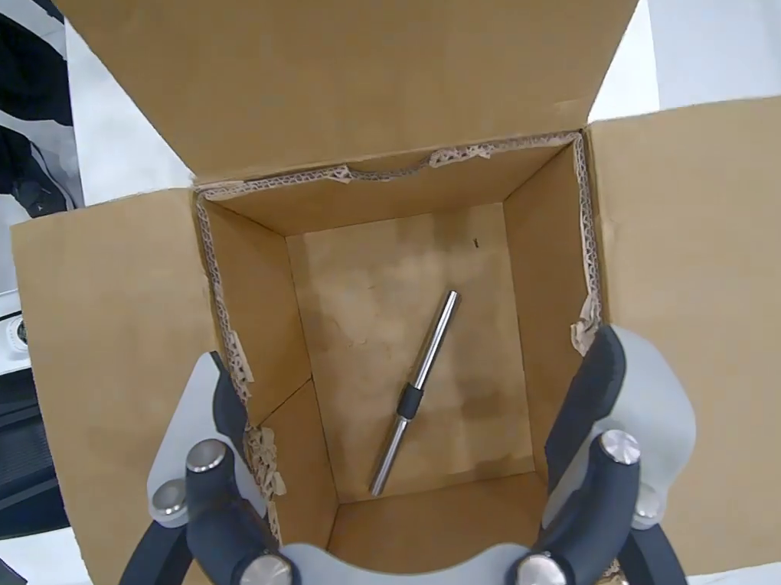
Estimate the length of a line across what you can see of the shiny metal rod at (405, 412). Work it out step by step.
True span ≈ 21.8 cm
Opposite edges: (373, 495), (452, 291)
Apparent span = √((452 - 373)² + (495 - 291)²) = 219 px
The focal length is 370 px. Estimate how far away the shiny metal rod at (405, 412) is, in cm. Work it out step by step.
Depth = focal length · true span / apparent span = 370 · 21.8 / 219 = 36.8 cm
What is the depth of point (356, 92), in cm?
16.9
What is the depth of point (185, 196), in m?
0.206
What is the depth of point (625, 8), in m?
0.143
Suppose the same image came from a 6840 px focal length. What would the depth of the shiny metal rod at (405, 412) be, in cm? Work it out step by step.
Depth = focal length · true span / apparent span = 6840 · 21.8 / 219 = 680.9 cm
